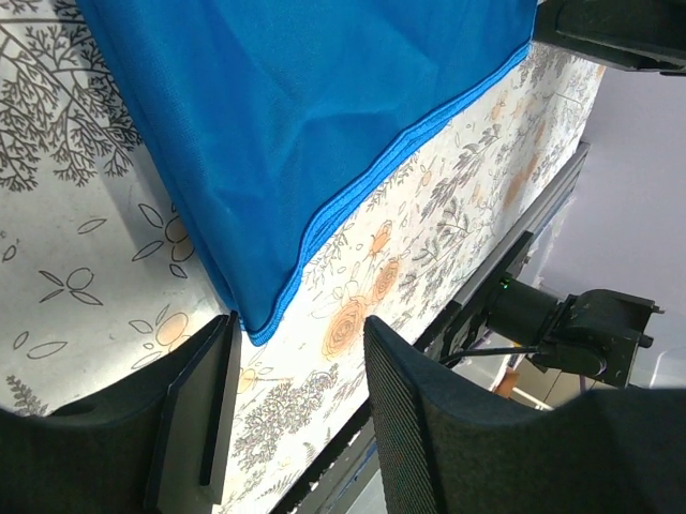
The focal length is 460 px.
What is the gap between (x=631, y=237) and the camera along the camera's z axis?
2.372 ft

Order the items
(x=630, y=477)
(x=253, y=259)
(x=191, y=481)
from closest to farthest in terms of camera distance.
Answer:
(x=630, y=477) → (x=191, y=481) → (x=253, y=259)

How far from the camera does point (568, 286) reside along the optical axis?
0.836 metres

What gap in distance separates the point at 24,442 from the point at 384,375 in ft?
0.254

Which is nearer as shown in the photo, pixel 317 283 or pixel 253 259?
pixel 253 259

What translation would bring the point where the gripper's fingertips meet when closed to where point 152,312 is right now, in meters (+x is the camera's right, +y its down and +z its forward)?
(-0.045, -0.003, -0.008)

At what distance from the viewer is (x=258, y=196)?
14.4cm

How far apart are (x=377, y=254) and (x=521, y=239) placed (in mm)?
343

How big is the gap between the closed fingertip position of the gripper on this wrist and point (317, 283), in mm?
70

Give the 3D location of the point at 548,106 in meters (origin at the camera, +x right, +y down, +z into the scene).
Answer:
(0.179, -0.132, 0.419)

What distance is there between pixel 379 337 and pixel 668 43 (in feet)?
0.738

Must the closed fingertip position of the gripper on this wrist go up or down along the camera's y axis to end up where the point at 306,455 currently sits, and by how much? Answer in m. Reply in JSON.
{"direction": "down", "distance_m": 0.111}

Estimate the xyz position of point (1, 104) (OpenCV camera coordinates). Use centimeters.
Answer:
(-6.7, -3.0, 8.5)

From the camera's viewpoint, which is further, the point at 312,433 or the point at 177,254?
the point at 312,433

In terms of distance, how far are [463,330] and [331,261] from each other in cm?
29.6

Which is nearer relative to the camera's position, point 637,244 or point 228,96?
point 228,96

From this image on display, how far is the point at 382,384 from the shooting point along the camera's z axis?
0.354ft

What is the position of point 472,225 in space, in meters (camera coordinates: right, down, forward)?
(0.104, -0.026, 0.385)

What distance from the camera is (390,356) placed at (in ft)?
0.342

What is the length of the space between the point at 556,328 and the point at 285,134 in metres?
0.413

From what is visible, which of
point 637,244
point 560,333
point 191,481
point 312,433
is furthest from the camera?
point 637,244

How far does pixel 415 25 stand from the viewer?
18.5 centimetres

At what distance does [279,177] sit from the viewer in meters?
0.150

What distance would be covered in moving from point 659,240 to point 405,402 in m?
0.762

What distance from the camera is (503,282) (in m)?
0.515

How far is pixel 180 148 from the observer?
11.3 cm

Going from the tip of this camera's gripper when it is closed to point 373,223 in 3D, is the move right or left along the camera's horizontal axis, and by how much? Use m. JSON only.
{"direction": "right", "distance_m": 0.030}
